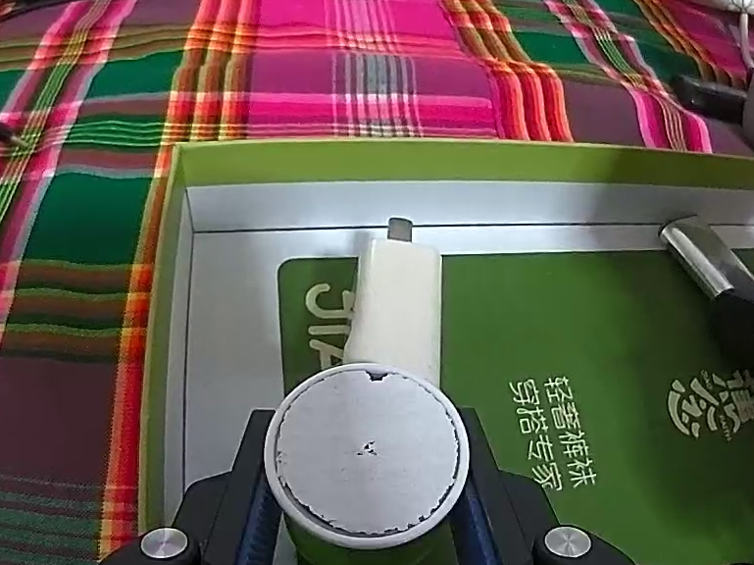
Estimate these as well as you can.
If only the right half of the picture were kept, would the part of the green-rimmed box located at (591, 368) be cropped out?
No.
In a list sorted by increasing x-coordinate, would an object exactly at the image centre come after or before the green-rimmed box located at (591, 368)?
Before.
